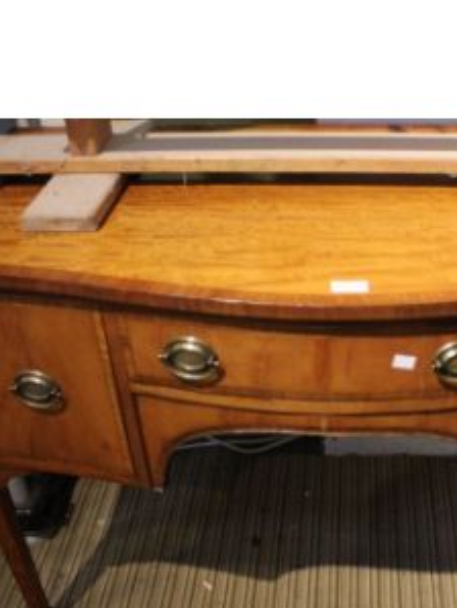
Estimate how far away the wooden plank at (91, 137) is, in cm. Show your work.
Edge pixels: (65, 134), (112, 134)
Real size ≈ 7.2 cm
Size in pixels = 112 - 65 = 47 px
Focal length ≈ 790 px
Distance = focal length * real size / size in pixels = 790 * 7.2 / 47 = 121.0 cm
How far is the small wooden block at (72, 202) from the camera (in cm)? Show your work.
Edge pixels: (22, 226), (122, 175)
Real size ≈ 16.0 cm
Size in pixels = sqrt((122 - 22)^2 + (226 - 175)^2) = 112 px
Distance = focal length * real size / size in pixels = 790 * 16.0 / 112 = 112.9 cm
